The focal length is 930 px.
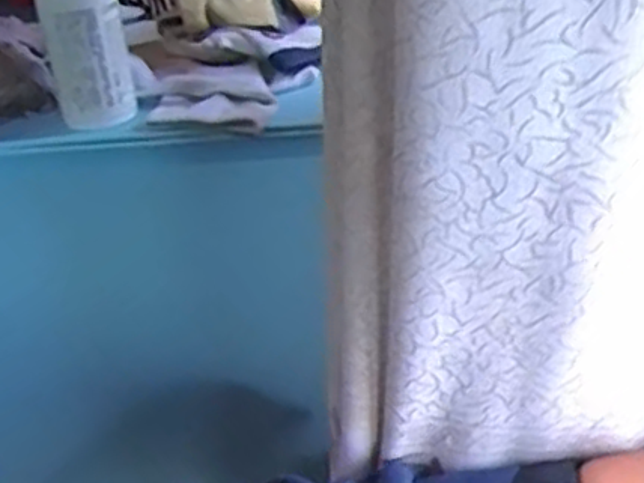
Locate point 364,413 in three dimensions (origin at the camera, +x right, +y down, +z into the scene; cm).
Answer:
(1.7, 7.0, 37.7)

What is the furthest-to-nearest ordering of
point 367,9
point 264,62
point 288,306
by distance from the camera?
point 288,306
point 264,62
point 367,9

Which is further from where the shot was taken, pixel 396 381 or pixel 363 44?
pixel 396 381

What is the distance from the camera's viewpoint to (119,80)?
0.565 meters

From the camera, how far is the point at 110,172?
0.612 m

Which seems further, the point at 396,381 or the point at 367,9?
the point at 396,381

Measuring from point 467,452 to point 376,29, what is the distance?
18.6cm

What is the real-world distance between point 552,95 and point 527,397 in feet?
0.441

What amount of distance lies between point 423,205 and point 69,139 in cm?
34.6

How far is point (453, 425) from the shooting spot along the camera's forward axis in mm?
364

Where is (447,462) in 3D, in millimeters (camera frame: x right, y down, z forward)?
(52, 91, 381)

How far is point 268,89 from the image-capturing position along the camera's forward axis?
576 millimetres

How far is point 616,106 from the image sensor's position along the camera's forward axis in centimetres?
25.4

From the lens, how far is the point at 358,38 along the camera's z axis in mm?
274

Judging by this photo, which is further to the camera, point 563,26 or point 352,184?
point 352,184

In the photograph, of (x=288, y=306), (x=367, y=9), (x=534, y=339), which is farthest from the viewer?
(x=288, y=306)

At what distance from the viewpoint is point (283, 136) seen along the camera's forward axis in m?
0.547

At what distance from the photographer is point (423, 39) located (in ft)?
0.799

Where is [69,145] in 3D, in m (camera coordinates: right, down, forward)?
(-0.158, -0.060, 0.574)

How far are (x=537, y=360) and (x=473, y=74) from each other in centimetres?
12.3

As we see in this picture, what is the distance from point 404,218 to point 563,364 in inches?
3.34

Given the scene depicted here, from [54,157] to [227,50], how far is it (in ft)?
0.432

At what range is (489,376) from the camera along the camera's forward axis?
1.113 ft
